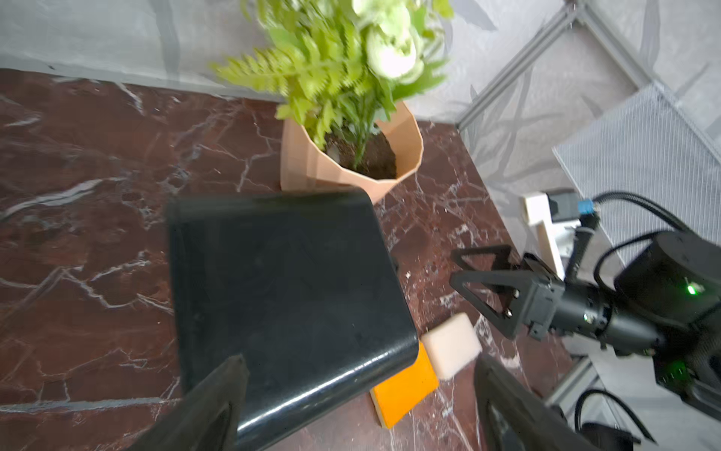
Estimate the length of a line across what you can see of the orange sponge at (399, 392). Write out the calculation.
True span ≈ 11.5 cm
Edges: (377, 415), (430, 362)
Span in pixels = √((430 - 377)² + (415 - 362)²) = 75 px
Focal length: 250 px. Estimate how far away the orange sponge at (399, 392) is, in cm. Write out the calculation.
Depth = focal length × true span / span in pixels = 250 × 11.5 / 75 = 38.3 cm
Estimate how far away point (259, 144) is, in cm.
46.7
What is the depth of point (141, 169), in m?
0.361
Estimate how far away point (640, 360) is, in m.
0.582
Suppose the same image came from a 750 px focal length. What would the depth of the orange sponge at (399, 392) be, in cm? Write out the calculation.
Depth = focal length × true span / span in pixels = 750 × 11.5 / 75 = 115.0 cm
